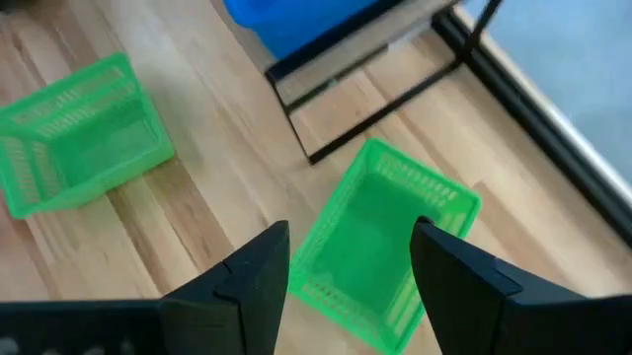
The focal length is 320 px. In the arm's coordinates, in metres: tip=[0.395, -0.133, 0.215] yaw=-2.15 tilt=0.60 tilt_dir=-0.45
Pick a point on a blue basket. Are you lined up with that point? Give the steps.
Blue basket: at (288, 23)
Spot straight below the gripper: (352, 247)
Error right in the image ≈ -0.030 m
Error up in the image ≈ 0.106 m
Image right, in the arm's axes = (cos(yaw), sin(yaw)) = (cos(-2.15), sin(-2.15)) = (-0.547, -0.837)
Image up, in the arm's axes = (-sin(yaw), cos(yaw)) = (0.837, -0.547)
Move = error right × image right + error up × image up = -0.030 × (-0.547, -0.837) + 0.106 × (0.837, -0.547) = (0.105, -0.033) m
New position = tip + move = (0.395, -0.133) + (0.105, -0.033) = (0.500, -0.166) m
Distance to move = √(0.105² + (-0.033)²) = 0.110 m
Lined up (within 0.02 m)? 0.110 ≥ 0.02, so no
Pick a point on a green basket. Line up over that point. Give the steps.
Green basket: at (84, 138)
Spot straight below the gripper: (352, 247)
Error right in the image ≈ -0.305 m
Error up in the image ≈ 0.121 m
Image right, in the arm's axes = (cos(yaw), sin(yaw)) = (cos(-2.15), sin(-2.15)) = (-0.547, -0.837)
Image up, in the arm's axes = (-sin(yaw), cos(yaw)) = (0.837, -0.547)
Move = error right × image right + error up × image up = -0.305 × (-0.547, -0.837) + 0.121 × (0.837, -0.547) = (0.268, 0.189) m
New position = tip + move = (0.395, -0.133) + (0.268, 0.189) = (0.663, 0.056) m
Distance to move = √(0.268² + 0.189²) = 0.328 m
Lined up to begin with (within 0.02 m)? 0.328 ≥ 0.02, so no
